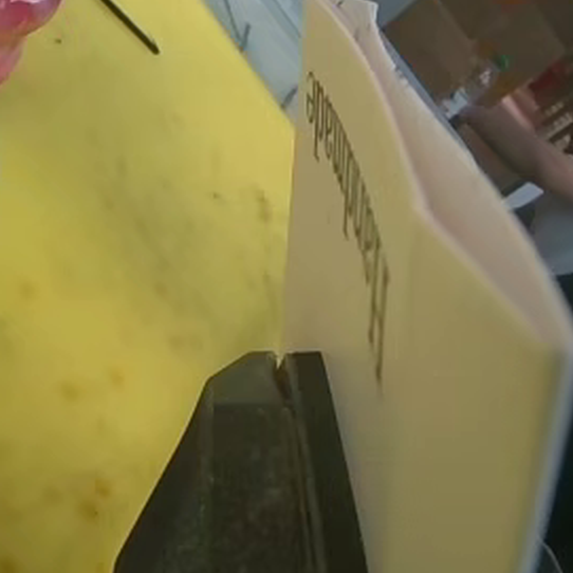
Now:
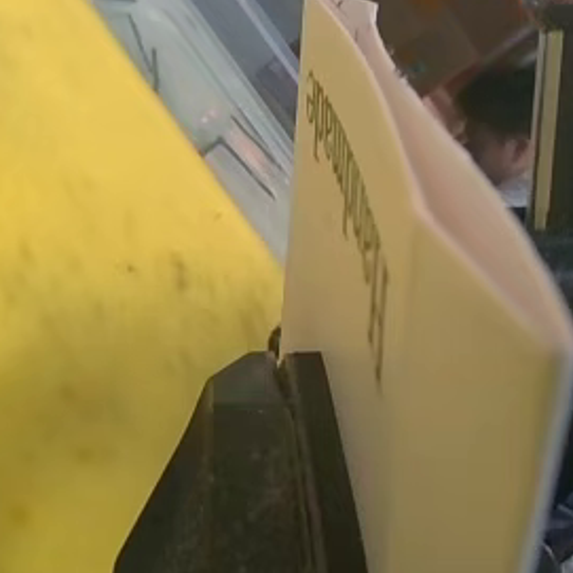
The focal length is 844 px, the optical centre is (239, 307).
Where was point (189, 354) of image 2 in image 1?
[272, 278]
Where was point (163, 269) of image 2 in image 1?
[247, 201]
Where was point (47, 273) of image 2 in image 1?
[142, 189]
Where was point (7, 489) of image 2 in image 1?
[107, 356]
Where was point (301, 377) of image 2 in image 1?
on the gripper
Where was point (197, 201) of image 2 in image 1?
[280, 151]
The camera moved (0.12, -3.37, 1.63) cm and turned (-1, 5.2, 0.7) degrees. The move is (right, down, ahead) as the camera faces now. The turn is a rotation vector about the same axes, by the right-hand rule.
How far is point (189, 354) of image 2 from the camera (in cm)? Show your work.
Match in image 1: (272, 278)
Lens distortion: small
With the camera's turn undone = (272, 278) rotated by (1, -5.2, -0.7) degrees = (195, 263)
Disparity in y = 263 - 354 = -91 px
Pixels from centre = 263 - 307 = -44 px
Depth = (focal length * move down - pixels from centre * move ahead) / disparity = (844 * (-3.37) - (-44) * 1.63) / (-91) = (-2844.28 - (-71.72)) / (-91) = -2772.56 / (-91) = 30.5 cm
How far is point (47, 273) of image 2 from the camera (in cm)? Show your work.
Match in image 1: (142, 189)
Lens distortion: small
With the camera's turn undone = (142, 189) rotated by (1, -5.2, -0.7) degrees = (61, 174)
Disparity in y = 174 - 273 = -99 px
Pixels from centre = 174 - 307 = -133 px
Depth = (focal length * move down - pixels from centre * move ahead) / disparity = (844 * (-3.37) - (-133) * 1.63) / (-99) = (-2844.28 - (-216.79)) / (-99) = -2627.49 / (-99) = 26.5 cm
